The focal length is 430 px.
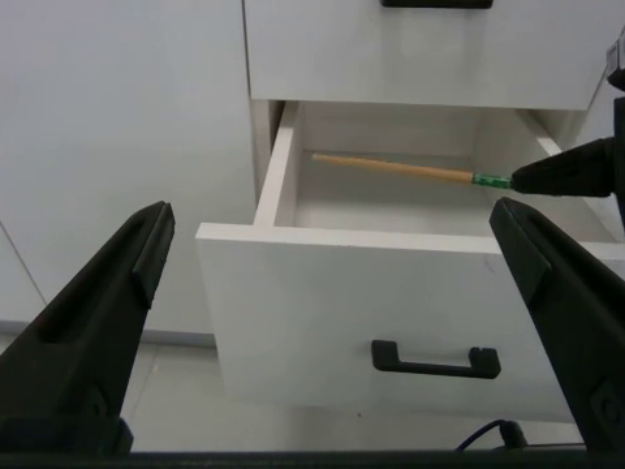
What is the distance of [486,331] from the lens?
1.062 feet

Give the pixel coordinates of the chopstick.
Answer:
(396, 166)

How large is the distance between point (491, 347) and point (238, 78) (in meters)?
0.375

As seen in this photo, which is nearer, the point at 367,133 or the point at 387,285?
the point at 387,285

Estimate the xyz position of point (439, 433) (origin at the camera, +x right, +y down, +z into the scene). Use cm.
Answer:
(22.3, 35.0, 75.1)

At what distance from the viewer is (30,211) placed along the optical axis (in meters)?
0.623

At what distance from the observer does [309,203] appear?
2.093 feet

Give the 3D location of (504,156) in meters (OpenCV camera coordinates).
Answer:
(0.268, -0.108, 0.604)

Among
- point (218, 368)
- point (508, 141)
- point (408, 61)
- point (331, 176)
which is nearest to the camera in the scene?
point (408, 61)

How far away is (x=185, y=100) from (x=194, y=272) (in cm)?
28.1

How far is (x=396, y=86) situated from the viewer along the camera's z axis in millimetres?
479

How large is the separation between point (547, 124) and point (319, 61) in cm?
29.7

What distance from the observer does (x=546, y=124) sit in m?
0.541

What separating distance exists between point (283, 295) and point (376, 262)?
7.3cm

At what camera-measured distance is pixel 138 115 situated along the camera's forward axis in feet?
1.699

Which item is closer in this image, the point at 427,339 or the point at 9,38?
the point at 427,339

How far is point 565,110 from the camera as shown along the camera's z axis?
0.487 m

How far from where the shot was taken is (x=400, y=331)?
1.078 feet
